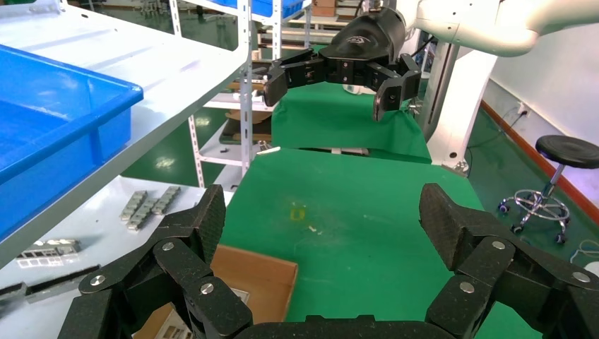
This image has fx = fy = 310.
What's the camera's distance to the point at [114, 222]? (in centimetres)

80.4 centimetres.

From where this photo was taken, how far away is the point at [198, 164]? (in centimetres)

176.5 centimetres.

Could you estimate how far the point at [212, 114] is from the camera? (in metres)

3.035 metres.

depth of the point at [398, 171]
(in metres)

0.851 metres.

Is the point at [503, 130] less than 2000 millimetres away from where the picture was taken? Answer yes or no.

No.

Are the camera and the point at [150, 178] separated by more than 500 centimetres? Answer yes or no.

No.

